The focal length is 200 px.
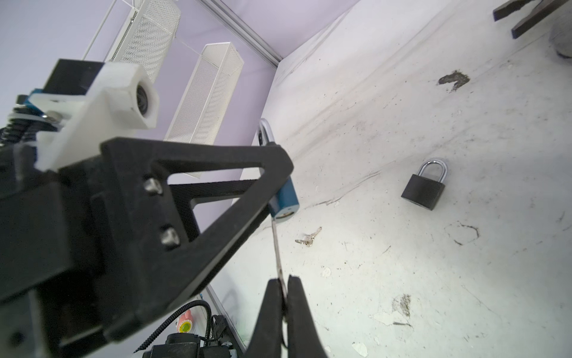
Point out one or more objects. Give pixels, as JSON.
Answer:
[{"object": "key", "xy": [276, 248]}]

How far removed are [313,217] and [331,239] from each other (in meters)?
0.05

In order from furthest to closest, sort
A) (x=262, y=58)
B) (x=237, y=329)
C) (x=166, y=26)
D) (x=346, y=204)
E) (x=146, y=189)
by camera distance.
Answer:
(x=262, y=58) > (x=166, y=26) > (x=237, y=329) > (x=346, y=204) > (x=146, y=189)

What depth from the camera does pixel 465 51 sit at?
24.1 cm

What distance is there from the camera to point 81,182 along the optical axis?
0.255ft

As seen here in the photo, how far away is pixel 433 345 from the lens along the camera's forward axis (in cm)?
17.7

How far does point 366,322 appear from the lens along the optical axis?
0.733 feet

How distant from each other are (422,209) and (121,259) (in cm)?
25.8

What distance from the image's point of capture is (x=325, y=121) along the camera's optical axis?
404 millimetres

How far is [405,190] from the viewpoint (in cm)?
23.0

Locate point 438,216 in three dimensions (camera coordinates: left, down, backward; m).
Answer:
(-0.161, 0.042, -0.207)

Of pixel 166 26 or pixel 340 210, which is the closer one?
pixel 340 210

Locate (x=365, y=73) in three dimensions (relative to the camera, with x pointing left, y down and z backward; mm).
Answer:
(-150, -169, -363)

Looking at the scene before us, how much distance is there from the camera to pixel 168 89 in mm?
552

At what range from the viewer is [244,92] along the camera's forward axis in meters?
0.69

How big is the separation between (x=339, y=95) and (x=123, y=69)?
1.166ft

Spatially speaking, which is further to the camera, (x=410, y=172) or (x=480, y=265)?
(x=410, y=172)

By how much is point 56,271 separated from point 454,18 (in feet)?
1.38
